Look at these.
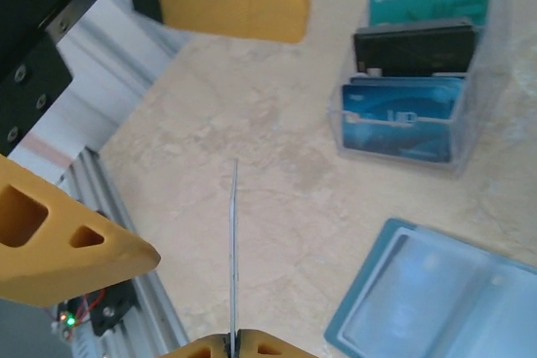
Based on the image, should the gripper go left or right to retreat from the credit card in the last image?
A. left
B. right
A.

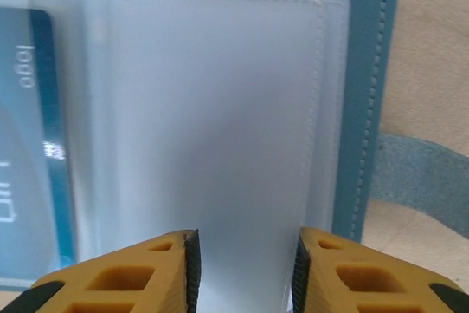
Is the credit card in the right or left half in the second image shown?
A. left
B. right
A.

